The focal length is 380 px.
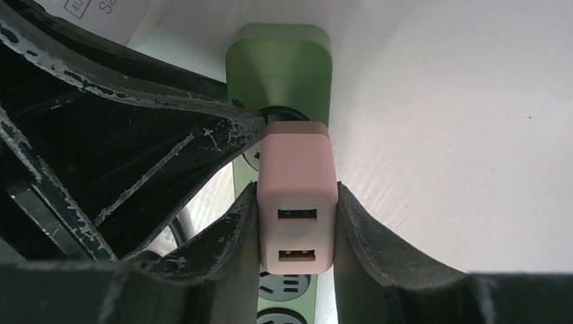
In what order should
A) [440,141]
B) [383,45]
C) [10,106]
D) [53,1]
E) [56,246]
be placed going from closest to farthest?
[10,106] < [56,246] < [53,1] < [383,45] < [440,141]

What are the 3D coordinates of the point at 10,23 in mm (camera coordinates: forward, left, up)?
(76, 55, 28)

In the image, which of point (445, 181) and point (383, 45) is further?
point (445, 181)

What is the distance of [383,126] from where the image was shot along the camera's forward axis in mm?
199

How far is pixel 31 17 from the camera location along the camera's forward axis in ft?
0.36

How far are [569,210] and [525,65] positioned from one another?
104 millimetres

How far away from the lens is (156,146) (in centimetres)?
13.1

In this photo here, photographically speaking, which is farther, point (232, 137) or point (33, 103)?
point (232, 137)

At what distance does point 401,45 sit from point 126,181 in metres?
0.13

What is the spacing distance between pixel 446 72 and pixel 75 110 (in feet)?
0.53

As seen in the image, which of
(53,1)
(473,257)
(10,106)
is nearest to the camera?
(10,106)

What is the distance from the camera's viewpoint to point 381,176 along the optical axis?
216 millimetres

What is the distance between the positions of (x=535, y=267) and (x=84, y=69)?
0.28m

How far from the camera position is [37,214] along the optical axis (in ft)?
0.32

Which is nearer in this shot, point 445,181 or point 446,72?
point 446,72

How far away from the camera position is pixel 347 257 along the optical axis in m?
0.09

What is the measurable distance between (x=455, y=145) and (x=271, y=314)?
5.90 inches

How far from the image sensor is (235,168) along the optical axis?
0.614 ft

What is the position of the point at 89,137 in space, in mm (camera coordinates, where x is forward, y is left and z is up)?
(112, 57, 7)

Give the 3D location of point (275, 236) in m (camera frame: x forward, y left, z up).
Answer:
(0.122, 0.003, -0.024)

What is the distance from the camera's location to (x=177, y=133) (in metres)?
0.13

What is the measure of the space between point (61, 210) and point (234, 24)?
0.368 ft

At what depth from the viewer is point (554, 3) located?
162mm
